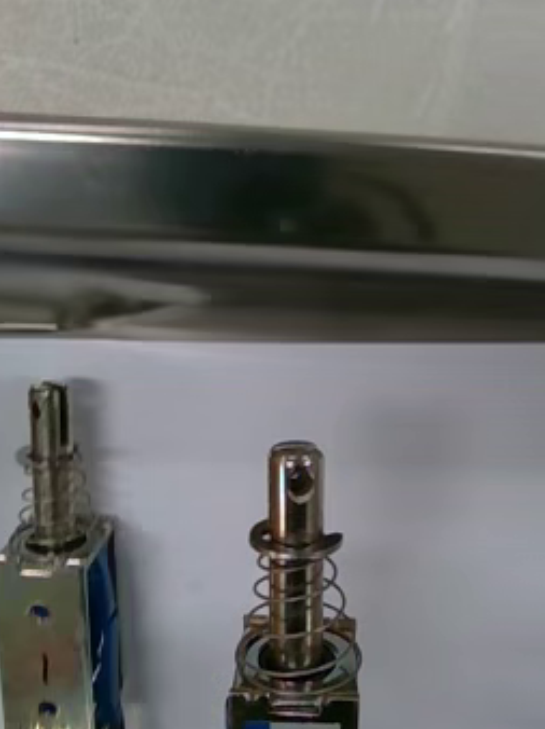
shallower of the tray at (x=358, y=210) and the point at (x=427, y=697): The tray at (x=358, y=210)
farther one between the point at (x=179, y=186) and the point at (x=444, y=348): The point at (x=444, y=348)
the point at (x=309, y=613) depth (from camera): 9.3 cm
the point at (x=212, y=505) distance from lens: 12.8 cm
